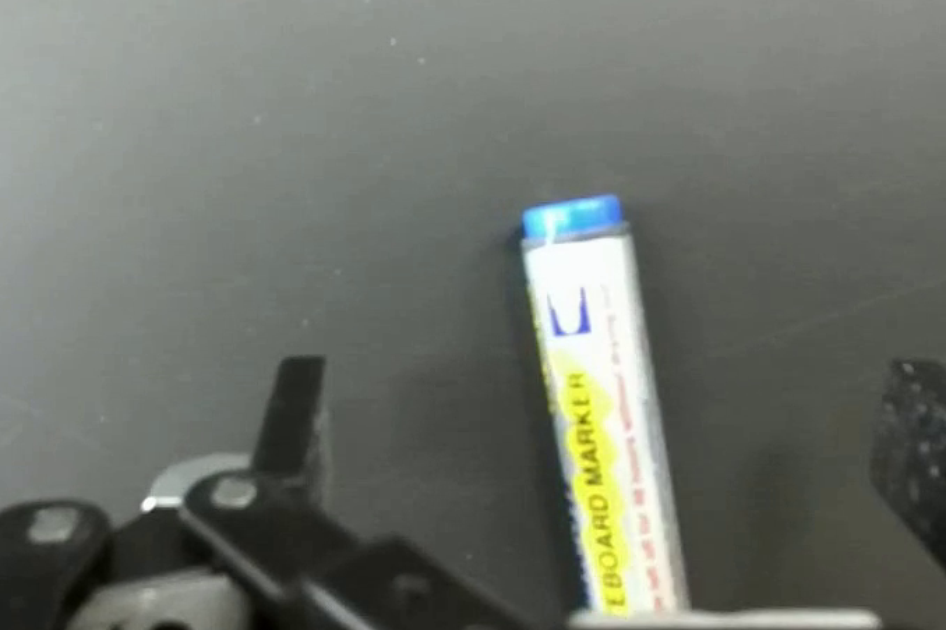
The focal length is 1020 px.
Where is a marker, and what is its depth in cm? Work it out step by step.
Location: (576, 232)
Endpoints: (553, 416), (657, 400)
Apparent span = sqrt((657 - 553)^2 + (416 - 400)^2) = 105 px
Real span ≈ 1.8 cm
Distance from the camera = focal length * real span / apparent span = 1020 * 1.8 / 105 = 17.5 cm
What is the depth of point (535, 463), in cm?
18.9
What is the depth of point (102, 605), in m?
0.106
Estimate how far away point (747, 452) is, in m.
0.193
